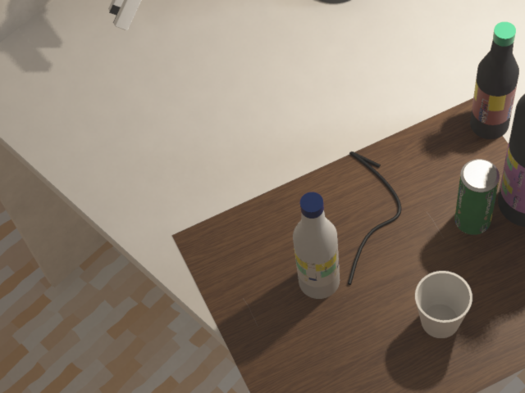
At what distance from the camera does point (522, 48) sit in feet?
5.821

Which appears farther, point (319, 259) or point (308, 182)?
point (308, 182)

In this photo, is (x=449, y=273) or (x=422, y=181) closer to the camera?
(x=449, y=273)

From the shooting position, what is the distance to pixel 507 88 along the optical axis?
1.581 meters

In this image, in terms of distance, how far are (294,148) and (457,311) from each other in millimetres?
371

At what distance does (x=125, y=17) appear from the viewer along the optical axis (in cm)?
170.3

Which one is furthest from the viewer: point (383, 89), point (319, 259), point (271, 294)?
point (383, 89)

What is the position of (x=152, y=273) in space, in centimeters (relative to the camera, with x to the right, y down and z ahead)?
(-16.3, 11.4, 162.8)

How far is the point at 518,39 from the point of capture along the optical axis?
5.853 feet

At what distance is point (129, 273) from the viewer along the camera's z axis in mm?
2506

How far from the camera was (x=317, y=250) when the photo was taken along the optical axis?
1.458m

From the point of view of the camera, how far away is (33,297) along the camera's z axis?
2.496 metres

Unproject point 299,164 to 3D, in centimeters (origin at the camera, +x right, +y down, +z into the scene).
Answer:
(5.8, -5.0, 170.1)

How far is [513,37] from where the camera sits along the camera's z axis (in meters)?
1.507

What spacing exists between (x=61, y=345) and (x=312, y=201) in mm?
1195

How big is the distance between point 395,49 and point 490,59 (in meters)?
0.268

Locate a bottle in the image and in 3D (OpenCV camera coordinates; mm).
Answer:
(316, 249), at (71, 70, 1457)

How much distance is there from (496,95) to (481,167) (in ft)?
0.449
